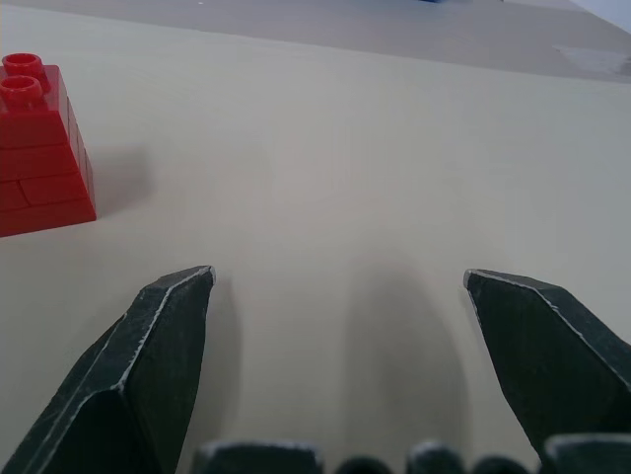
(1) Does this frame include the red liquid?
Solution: No.
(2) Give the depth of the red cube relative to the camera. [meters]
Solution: 0.109
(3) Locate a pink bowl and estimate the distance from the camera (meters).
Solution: No pink bowl in this image.
